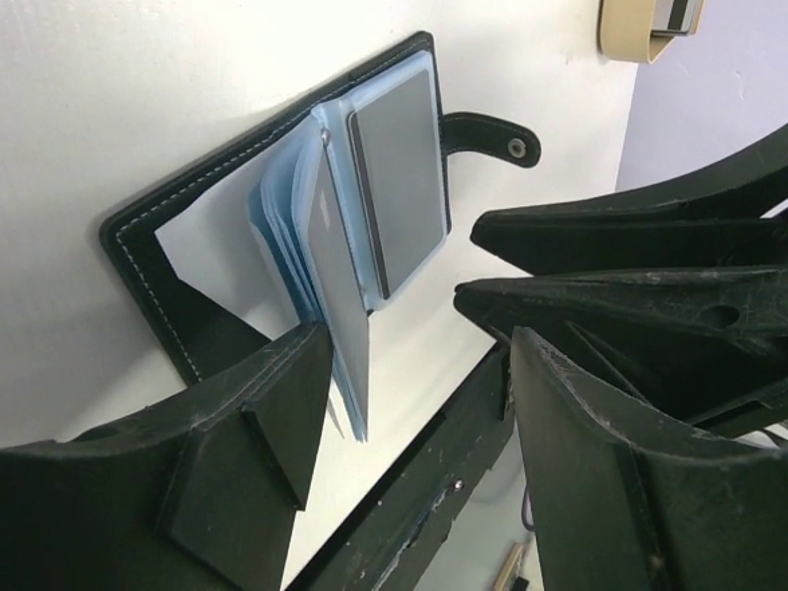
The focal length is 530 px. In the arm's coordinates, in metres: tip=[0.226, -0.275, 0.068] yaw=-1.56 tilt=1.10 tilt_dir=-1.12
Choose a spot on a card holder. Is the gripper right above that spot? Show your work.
Card holder: at (204, 337)
Where the gripper would land: (331, 301)
Gap right in the picture ≈ -0.028 m
Gap up in the picture ≈ -0.006 m
Picture right, in the arm's axes = (cos(yaw), sin(yaw)) = (cos(-1.56), sin(-1.56)) = (0.011, -1.000)
Picture up, in the arm's axes = (-sin(yaw), cos(yaw)) = (1.000, 0.011)
Move = gap right × picture right + gap up × picture up = -0.028 × (0.011, -1.000) + (-0.006) × (1.000, 0.011) = (-0.006, 0.028) m
New position = tip + move = (0.226, -0.275) + (-0.006, 0.028) = (0.220, -0.247) m
Length of the move = √((-0.006)² + 0.028²) = 0.029 m
Lined up (within 0.02 m)? 0.029 ≥ 0.02, so no
